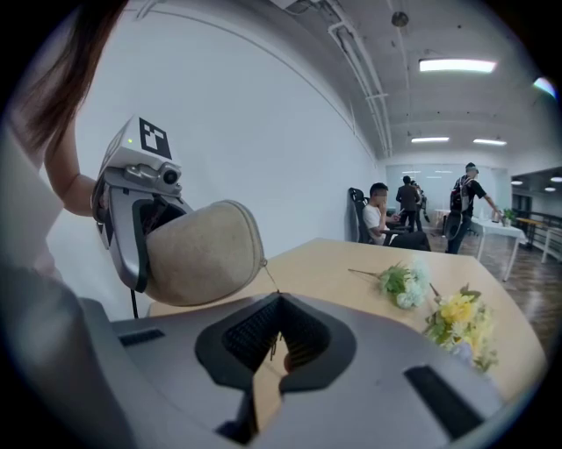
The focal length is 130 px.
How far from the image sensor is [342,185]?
134.4cm

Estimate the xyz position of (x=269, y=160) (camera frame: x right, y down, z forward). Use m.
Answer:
(-0.068, -0.336, 0.637)

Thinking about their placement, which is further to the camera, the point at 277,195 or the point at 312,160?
the point at 312,160

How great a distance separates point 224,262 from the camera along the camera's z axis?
0.08m

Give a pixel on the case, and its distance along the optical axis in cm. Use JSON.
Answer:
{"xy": [203, 255], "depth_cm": 7.7}

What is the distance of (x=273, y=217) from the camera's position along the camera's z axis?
0.68m

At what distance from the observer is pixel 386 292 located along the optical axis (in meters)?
0.29

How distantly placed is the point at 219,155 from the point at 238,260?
531mm

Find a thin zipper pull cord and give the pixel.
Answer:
[273, 283]

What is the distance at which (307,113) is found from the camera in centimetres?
85.8

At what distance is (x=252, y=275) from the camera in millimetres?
93

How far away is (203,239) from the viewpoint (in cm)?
7.9

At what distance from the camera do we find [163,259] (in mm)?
71

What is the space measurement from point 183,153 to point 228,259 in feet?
1.66

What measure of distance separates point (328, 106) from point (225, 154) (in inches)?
56.53

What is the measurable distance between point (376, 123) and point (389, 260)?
322.0 centimetres

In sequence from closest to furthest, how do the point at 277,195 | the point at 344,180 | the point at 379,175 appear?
the point at 277,195, the point at 344,180, the point at 379,175

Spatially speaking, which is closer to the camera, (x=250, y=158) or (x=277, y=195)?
(x=250, y=158)

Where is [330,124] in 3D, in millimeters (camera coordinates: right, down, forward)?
(501, -1067, 1133)
